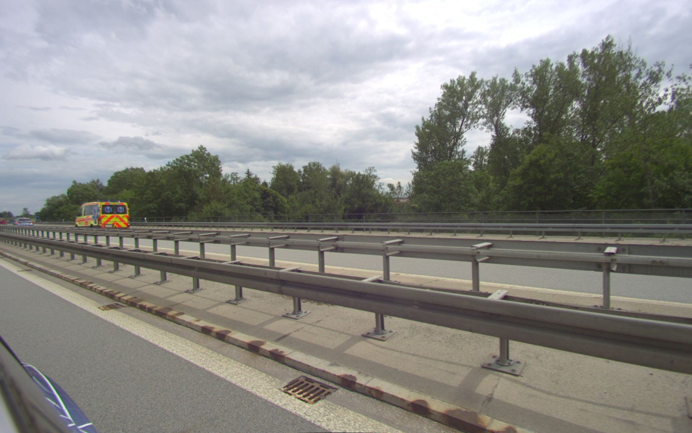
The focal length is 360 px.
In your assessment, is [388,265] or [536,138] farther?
[536,138]

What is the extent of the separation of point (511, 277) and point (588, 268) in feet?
7.57

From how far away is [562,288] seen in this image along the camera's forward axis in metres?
5.07

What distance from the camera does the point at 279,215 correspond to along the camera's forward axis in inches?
2899

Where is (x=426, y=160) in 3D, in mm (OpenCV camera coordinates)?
(12614, -7910, 52877)

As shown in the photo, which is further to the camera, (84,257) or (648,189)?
(648,189)

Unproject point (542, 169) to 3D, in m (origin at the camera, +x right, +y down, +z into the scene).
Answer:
(18.52, -4.08, 32.88)

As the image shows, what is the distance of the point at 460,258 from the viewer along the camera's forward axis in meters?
4.98

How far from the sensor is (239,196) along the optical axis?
63.6 metres

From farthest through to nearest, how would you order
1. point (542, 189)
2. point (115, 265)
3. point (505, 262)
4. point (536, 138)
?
point (536, 138)
point (542, 189)
point (115, 265)
point (505, 262)

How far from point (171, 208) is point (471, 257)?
68733 mm

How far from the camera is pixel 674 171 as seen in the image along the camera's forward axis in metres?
27.0

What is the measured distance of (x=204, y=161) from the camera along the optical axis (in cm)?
7682

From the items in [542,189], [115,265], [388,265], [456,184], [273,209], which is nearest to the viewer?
[388,265]

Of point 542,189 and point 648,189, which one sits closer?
point 648,189

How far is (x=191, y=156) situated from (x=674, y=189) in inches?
2723

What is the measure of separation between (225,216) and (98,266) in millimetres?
41046

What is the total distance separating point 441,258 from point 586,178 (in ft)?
116

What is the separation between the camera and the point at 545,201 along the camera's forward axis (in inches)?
1340

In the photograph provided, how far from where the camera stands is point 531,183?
3355 centimetres

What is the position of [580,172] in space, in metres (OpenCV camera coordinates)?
(22.58, -3.92, 33.87)

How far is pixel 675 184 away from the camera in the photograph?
89.0ft

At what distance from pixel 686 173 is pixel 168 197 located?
67347mm
